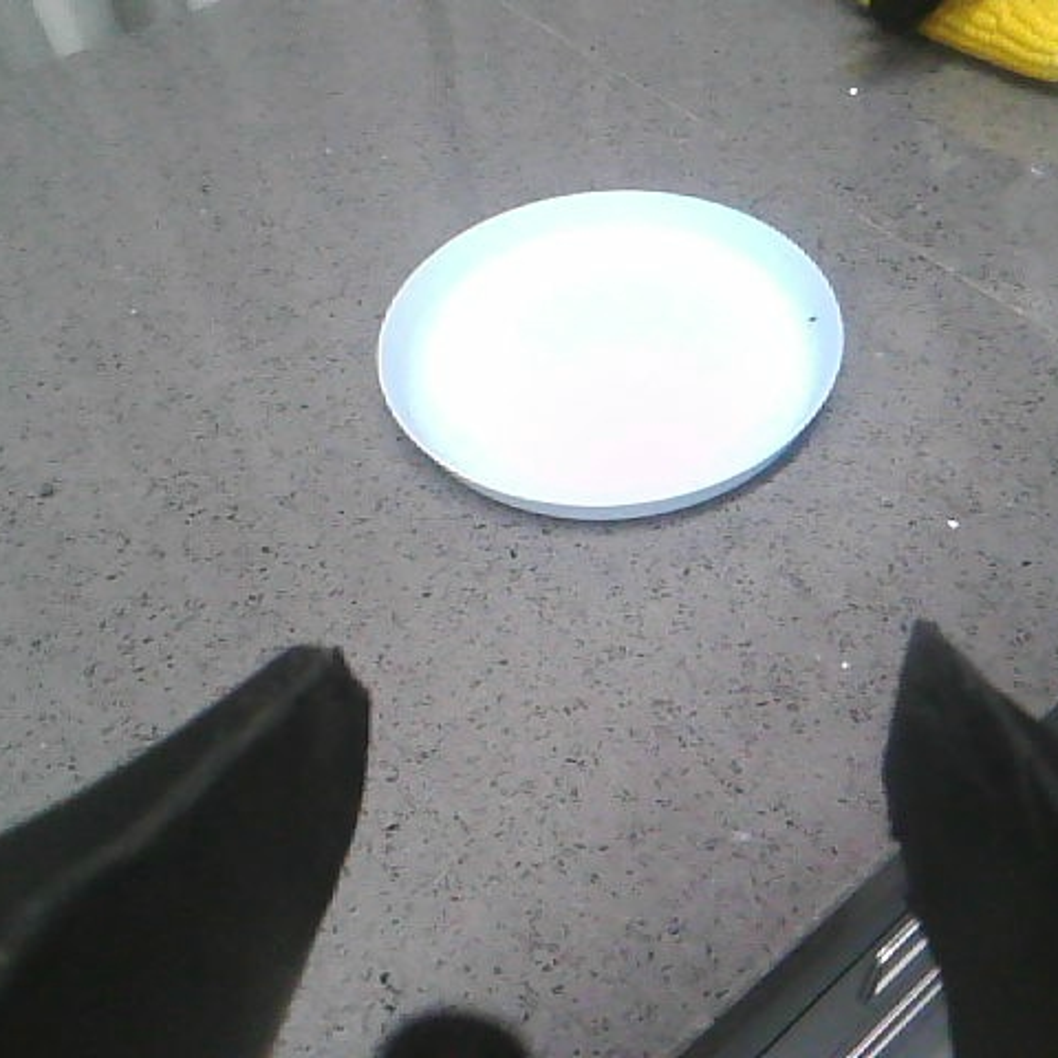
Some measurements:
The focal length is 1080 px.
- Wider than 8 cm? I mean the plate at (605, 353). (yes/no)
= yes
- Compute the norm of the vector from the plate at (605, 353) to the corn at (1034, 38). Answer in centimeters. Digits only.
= 29
